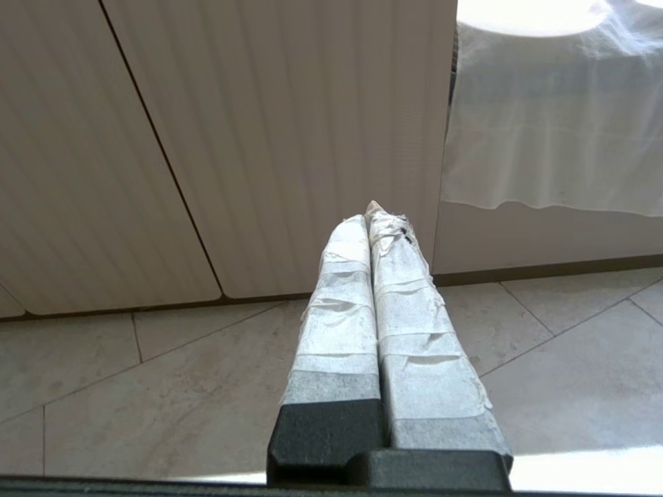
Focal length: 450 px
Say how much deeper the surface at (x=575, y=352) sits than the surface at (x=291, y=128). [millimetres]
about 149 mm

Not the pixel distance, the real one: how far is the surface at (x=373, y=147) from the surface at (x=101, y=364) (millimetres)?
about 673 mm

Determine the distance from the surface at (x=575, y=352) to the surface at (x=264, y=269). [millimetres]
about 576 mm

